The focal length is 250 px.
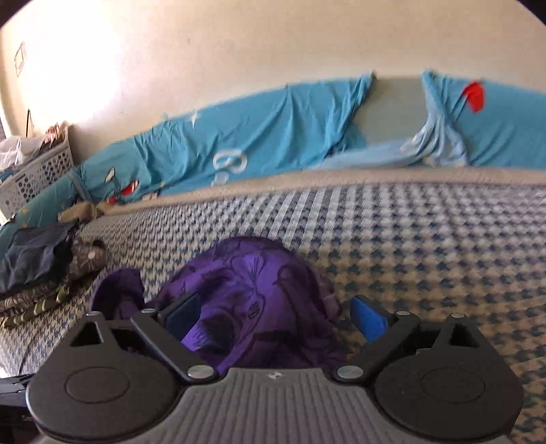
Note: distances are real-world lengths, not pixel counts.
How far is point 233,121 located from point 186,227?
0.715ft

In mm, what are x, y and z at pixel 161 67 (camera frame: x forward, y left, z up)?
(483, 281, 421)

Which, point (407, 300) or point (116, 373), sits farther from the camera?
point (407, 300)

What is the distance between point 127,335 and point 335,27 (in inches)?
21.42

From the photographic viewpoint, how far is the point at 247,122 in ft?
1.44

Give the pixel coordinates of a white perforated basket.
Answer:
(37, 174)

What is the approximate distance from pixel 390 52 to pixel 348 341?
49.2 centimetres

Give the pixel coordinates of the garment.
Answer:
(253, 290)

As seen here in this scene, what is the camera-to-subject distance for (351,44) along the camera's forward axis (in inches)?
14.43

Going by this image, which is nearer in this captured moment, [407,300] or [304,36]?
[407,300]

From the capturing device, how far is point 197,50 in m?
0.44

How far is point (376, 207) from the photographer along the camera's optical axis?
327 mm

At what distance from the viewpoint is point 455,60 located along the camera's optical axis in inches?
12.11

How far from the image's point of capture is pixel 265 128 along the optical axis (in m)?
0.43

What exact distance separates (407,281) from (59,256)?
1.722 feet

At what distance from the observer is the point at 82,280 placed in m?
0.39

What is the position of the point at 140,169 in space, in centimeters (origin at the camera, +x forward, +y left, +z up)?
(55.9, 33.5, 16.9)

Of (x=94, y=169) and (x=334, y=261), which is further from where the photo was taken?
(x=94, y=169)

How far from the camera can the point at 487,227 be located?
0.24 metres
